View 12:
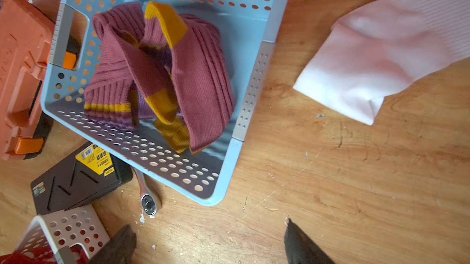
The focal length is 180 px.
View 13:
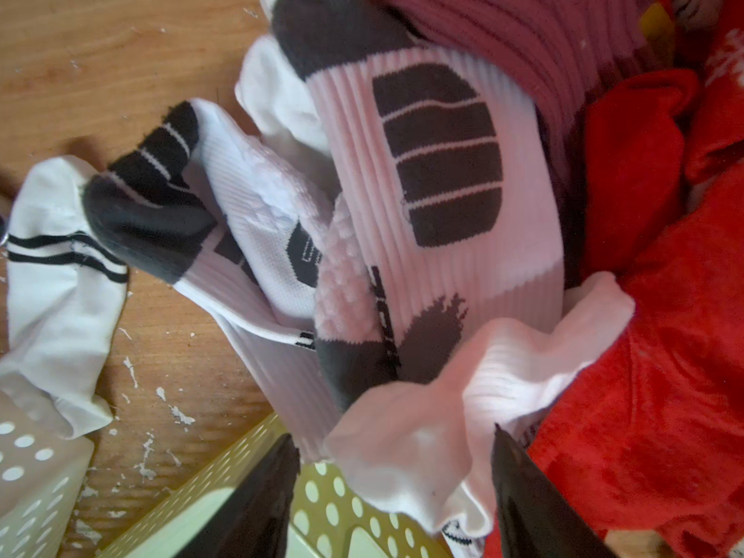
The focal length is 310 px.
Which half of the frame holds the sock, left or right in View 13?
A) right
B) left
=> B)
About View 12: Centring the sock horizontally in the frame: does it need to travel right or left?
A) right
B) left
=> B)
